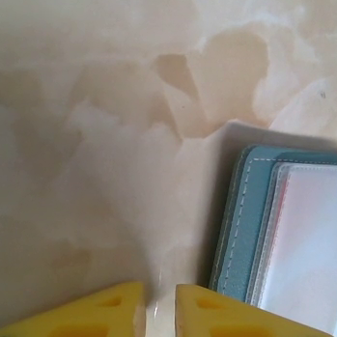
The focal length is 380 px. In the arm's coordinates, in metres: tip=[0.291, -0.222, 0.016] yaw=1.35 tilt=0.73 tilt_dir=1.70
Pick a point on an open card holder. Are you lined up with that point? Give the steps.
Open card holder: at (326, 246)
Spot straight below the gripper: (150, 294)
Gap right in the picture ≈ 0.066 m
Gap up in the picture ≈ -0.003 m
Picture right, in the arm's axes = (cos(yaw), sin(yaw)) = (cos(1.35), sin(1.35)) = (0.219, 0.976)
Picture up, in the arm's axes = (-sin(yaw), cos(yaw)) = (-0.976, 0.219)
Move = gap right × picture right + gap up × picture up = 0.066 × (0.219, 0.976) + (-0.003) × (-0.976, 0.219) = (0.017, 0.064) m
Goal = tip + move = (0.291, -0.222) + (0.017, 0.064) = (0.308, -0.158) m
Distance to move = √(0.017² + 0.064²) = 0.066 m
Lined up (within 0.02 m)? 0.066 ≥ 0.02, so no
